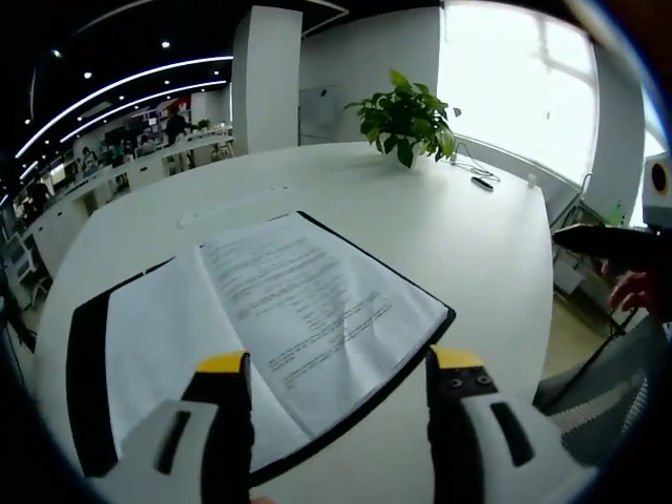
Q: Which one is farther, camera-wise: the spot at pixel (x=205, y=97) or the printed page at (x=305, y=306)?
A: the spot at pixel (x=205, y=97)
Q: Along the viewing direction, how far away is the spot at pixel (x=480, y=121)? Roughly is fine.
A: 157 cm
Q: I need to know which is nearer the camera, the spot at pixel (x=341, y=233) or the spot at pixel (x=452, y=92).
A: the spot at pixel (x=341, y=233)
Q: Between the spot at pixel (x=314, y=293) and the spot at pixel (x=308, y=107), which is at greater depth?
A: the spot at pixel (x=308, y=107)
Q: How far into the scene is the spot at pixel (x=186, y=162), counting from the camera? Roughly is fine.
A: 341 cm
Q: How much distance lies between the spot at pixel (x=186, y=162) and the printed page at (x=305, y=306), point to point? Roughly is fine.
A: 477 cm
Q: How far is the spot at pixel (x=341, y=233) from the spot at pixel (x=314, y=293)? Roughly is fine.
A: 15 cm
